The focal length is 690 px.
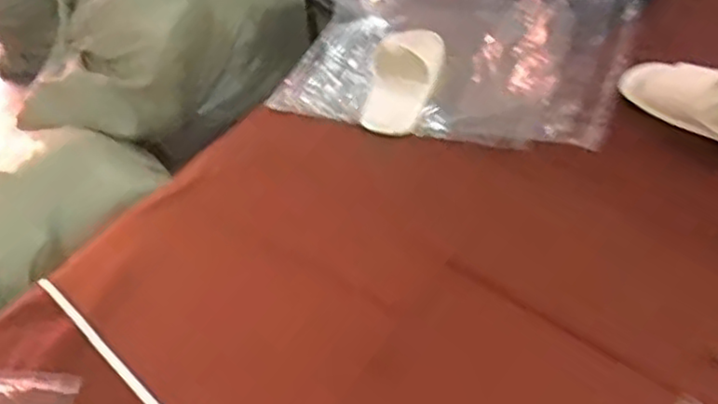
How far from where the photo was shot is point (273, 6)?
217.6cm

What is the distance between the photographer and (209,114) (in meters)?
2.099

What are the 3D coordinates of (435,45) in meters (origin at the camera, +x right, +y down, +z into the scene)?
(0.116, -0.239, 1.043)

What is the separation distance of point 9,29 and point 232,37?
87.7cm

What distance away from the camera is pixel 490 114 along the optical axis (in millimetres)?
918

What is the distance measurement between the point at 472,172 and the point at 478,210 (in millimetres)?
61

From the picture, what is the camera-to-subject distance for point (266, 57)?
2142 mm

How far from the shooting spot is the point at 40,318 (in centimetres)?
79.7

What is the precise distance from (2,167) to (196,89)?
66.6cm

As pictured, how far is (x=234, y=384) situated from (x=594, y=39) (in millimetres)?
710

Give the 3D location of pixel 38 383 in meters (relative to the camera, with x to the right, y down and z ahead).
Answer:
(-0.337, 0.190, 0.727)

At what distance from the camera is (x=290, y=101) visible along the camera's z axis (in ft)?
3.371

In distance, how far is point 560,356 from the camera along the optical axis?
69.2cm

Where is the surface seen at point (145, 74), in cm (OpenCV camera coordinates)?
(-63.6, -38.2, 201.5)

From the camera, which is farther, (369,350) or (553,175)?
(553,175)

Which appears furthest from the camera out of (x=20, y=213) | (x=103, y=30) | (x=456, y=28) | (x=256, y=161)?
(x=103, y=30)

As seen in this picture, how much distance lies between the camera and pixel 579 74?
3.055 feet

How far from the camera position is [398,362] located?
696 mm

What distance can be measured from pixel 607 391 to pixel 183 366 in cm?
41.1

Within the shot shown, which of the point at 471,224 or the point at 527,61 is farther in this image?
the point at 527,61

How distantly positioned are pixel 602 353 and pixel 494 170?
0.249 m

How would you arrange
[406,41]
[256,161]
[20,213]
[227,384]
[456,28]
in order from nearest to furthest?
[227,384] < [256,161] < [406,41] < [456,28] < [20,213]

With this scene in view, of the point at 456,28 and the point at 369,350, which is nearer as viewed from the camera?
the point at 369,350
